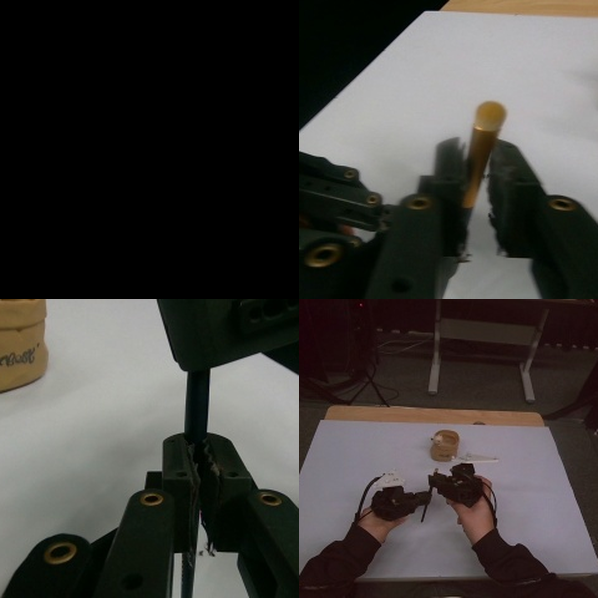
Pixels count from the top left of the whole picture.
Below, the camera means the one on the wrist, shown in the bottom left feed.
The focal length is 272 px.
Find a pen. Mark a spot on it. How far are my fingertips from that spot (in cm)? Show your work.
Where the fingertips would meet: at (192, 466), depth: about 11.4 cm
Pen: at (198, 404), depth: about 8.2 cm
Forward = object depth - fingertip depth = 8.2 - 11.4 = -3.2 cm
Right of the fingertips: about -0.1 cm
Down from the fingertips: about -2.1 cm
Total distance = sqrt(forward^2 + right^2 + down^2) = sqrt((-3.2)^2 + (-0.1)^2 + (-2.1)^2) = 3.8 cm
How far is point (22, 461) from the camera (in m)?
0.200
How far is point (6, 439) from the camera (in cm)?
20.9
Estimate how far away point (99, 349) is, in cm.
33.6
